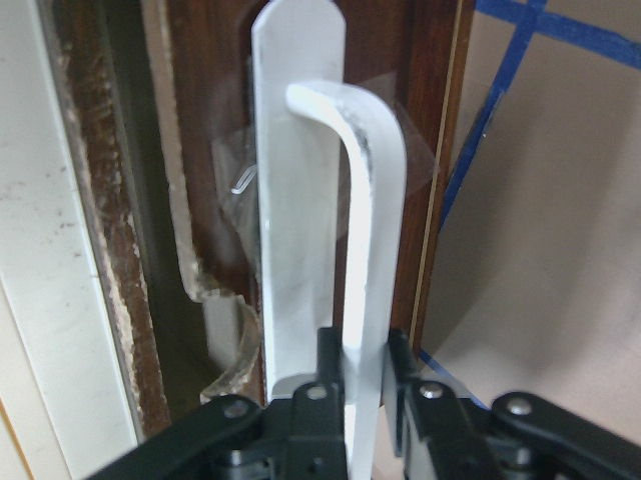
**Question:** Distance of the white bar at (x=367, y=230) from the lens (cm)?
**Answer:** 11.4

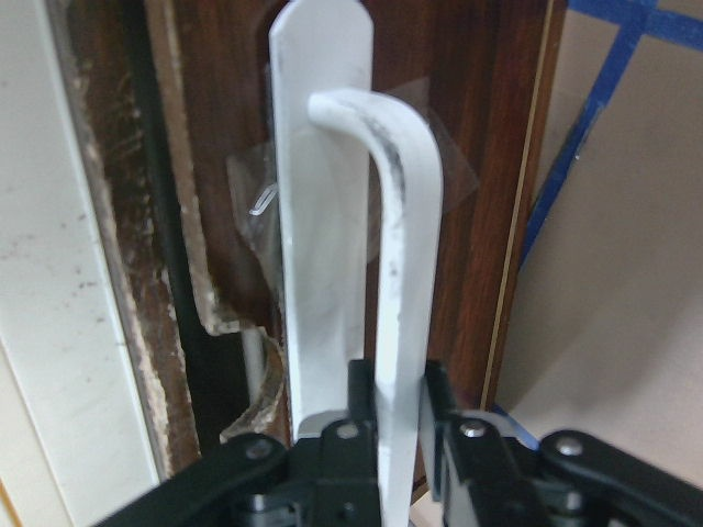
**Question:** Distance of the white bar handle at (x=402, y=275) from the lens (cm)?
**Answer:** 11.7

